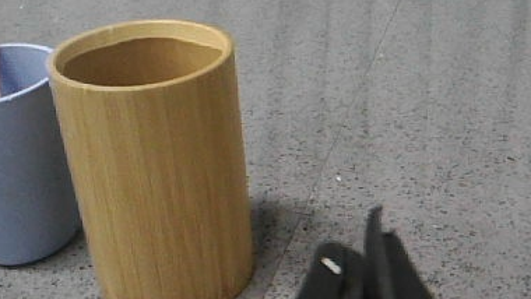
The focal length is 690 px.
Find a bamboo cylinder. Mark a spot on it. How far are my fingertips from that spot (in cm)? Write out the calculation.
Where the fingertips would meet: at (365, 292), depth ≈ 11.7 cm
Bamboo cylinder: at (146, 88), depth ≈ 28.1 cm
Forward = object depth − fingertip depth = 28.1 − 11.7 = 16.4 cm
Right of the fingertips ≈ -8.5 cm
Down from the fingertips ≈ -3.8 cm
Straight-line distance = √(forward² + right² + down²) = √(16.4² + (-8.5)² + (-3.8)²) = 18.9 cm
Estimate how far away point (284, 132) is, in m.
0.503
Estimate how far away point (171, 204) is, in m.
0.307
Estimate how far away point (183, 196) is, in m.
0.308
